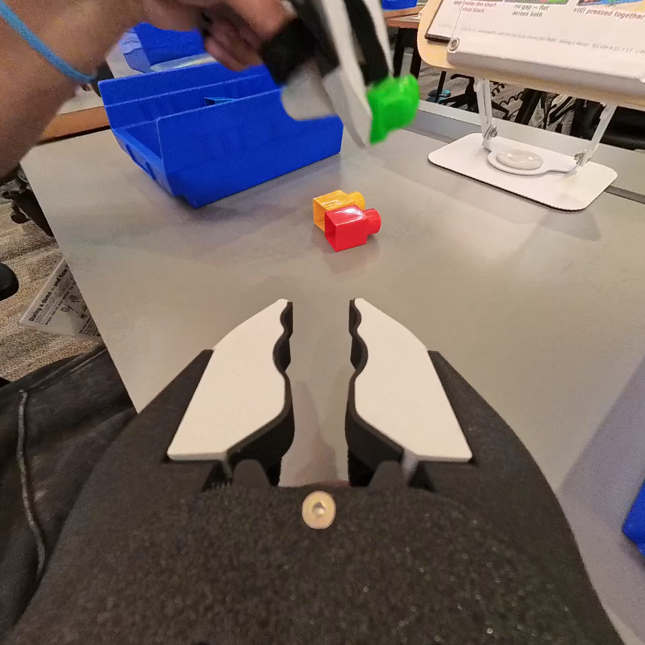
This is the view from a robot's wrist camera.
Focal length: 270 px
### Report the point-to-point distance between the white instruction sheet at x=537, y=38 and the spot at pixel x=77, y=266.
approximately 0.531 m

### Determine whether the table at x=488, y=279 is positioned at a distance of less than 0.49 m from the camera.
yep

### What's farther from the viewpoint: the paper at x=57, y=307 or the white instruction sheet at x=537, y=38?
the paper

### Say how much deeper the blue bin at x=223, y=139 sits than the green block at x=392, y=104.
approximately 0.119 m

